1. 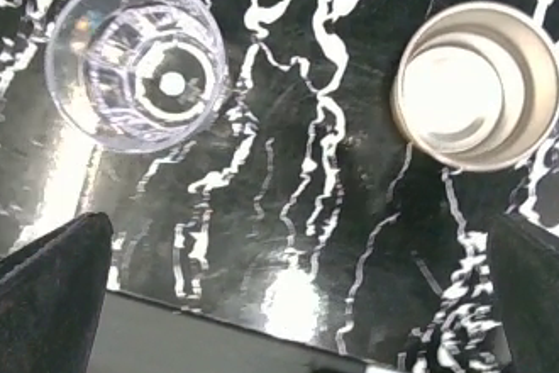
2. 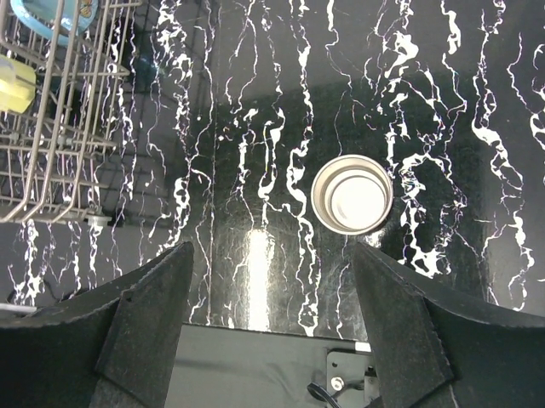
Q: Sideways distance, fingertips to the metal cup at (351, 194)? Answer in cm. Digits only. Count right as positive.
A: +9
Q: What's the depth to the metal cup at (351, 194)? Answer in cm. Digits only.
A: 40
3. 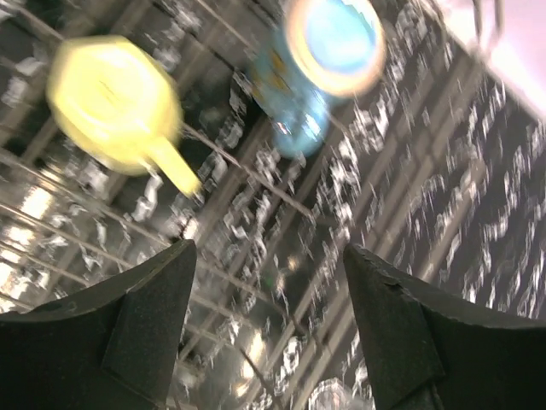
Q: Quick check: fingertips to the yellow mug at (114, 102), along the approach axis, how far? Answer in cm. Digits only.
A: 9
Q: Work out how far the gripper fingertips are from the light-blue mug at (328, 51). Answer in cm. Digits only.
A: 17
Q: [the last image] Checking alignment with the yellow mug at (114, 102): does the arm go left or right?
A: left
